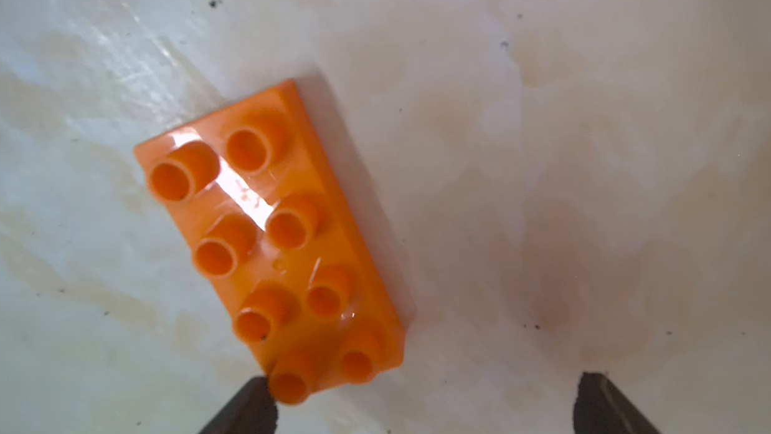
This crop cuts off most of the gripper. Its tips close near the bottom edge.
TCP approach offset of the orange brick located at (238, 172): 1 cm
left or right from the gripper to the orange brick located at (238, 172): left
